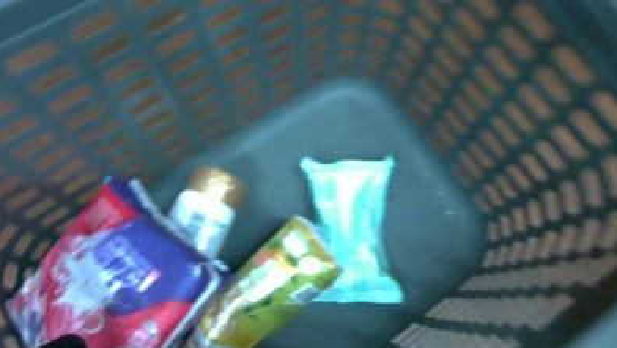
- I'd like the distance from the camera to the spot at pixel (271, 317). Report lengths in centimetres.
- 40.2cm
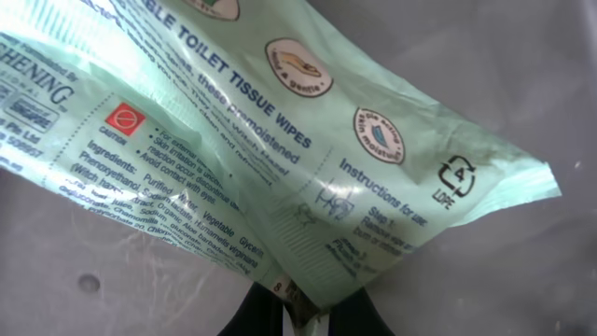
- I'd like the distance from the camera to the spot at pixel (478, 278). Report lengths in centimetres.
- 9.8cm
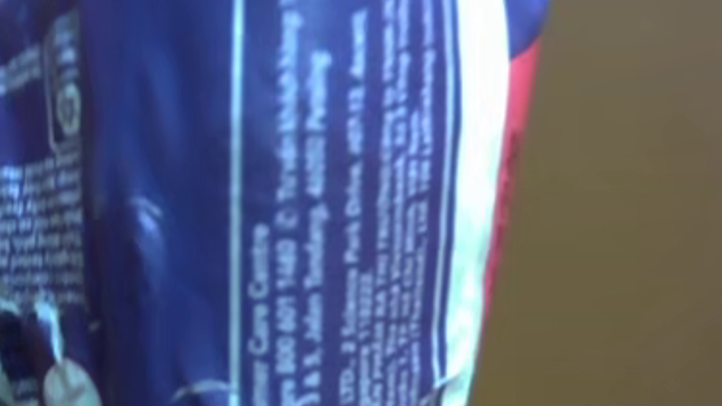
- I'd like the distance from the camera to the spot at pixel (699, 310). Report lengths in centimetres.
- 47.2cm
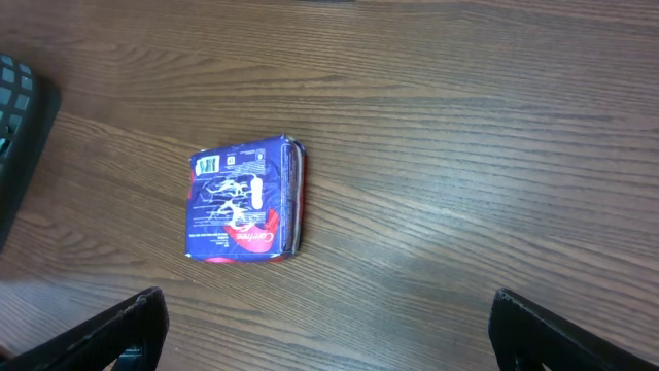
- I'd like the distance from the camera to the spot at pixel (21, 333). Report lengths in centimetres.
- 48.3cm
